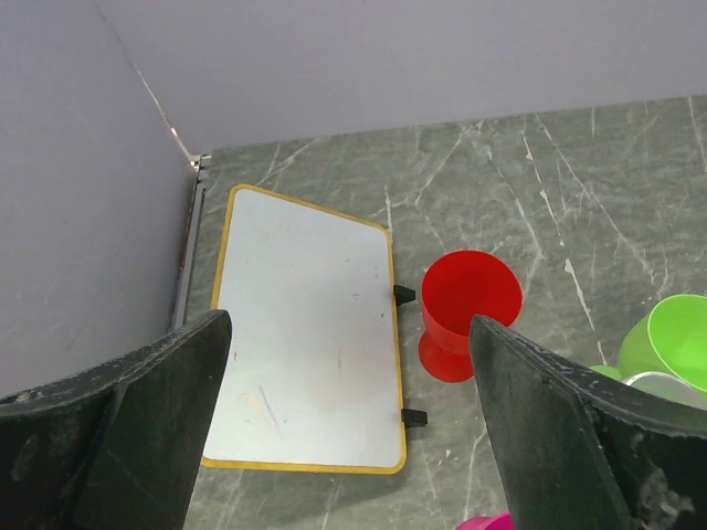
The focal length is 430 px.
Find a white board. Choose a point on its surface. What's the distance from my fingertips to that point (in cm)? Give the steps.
Where the fingertips would meet: at (356, 322), depth ≈ 14.9 cm
White board: at (310, 402), depth ≈ 41.4 cm
Ahead = object depth - fingertip depth = 41.4 - 14.9 = 26.5 cm
Right of the fingertips ≈ -4.1 cm
Down from the fingertips ≈ 11.0 cm
Distance = √(ahead² + right² + down²) = √(26.5² + (-4.1)² + 11.0²) = 29.0 cm
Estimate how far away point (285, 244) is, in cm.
48.6
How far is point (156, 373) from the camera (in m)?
0.095
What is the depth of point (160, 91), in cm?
61.9
